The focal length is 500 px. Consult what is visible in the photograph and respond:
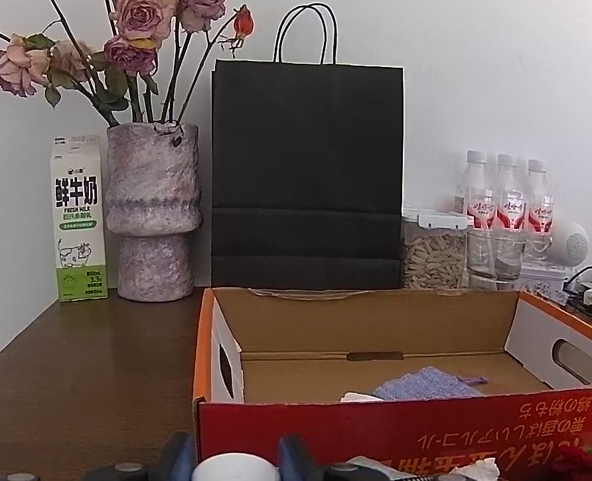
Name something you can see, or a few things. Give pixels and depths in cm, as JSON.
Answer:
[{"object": "counter", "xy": [42, 411], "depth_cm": 34.1}, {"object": "lilac cloth", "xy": [424, 382], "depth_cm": 39.6}]

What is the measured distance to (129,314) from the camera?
594mm

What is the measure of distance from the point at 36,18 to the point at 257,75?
0.390 m

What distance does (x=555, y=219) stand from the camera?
803mm

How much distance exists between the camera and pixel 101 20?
686 mm

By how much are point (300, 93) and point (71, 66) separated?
312mm

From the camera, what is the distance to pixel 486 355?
49.4 cm

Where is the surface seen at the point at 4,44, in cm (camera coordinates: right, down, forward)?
(-45.7, -34.6, 66.8)

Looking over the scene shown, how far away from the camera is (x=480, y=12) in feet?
2.482

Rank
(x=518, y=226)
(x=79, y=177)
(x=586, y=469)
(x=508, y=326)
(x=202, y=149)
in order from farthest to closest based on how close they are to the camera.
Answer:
(x=518, y=226), (x=202, y=149), (x=79, y=177), (x=508, y=326), (x=586, y=469)

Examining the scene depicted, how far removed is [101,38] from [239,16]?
0.299m

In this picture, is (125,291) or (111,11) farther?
(125,291)

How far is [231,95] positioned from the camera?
63.2cm

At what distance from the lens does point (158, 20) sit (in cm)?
51.3

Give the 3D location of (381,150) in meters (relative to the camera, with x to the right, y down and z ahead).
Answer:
(0.115, -0.123, 0.653)

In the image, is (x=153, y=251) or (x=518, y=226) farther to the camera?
(x=518, y=226)

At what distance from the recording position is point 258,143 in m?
0.641

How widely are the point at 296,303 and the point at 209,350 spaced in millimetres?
170
